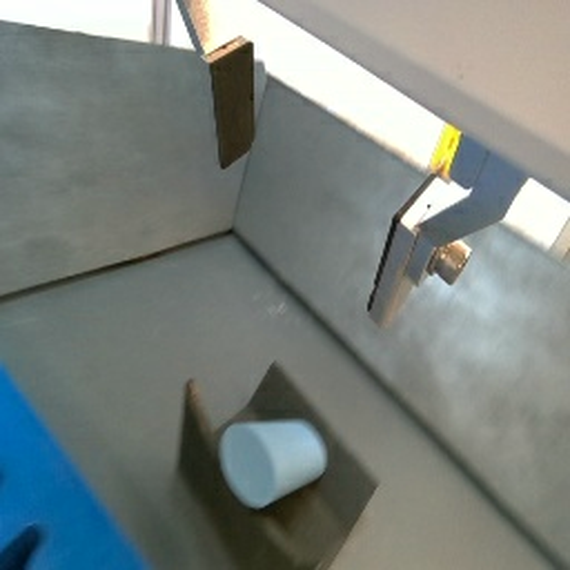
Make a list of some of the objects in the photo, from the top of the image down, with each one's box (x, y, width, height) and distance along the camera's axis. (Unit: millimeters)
- brown metal bracket: [205, 38, 49, 131]; 133 mm
- brown metal bracket: [180, 365, 196, 205]; 266 mm
- blue plastic box: [0, 367, 147, 203]; 188 mm
- light blue cup: [218, 421, 109, 89]; 207 mm

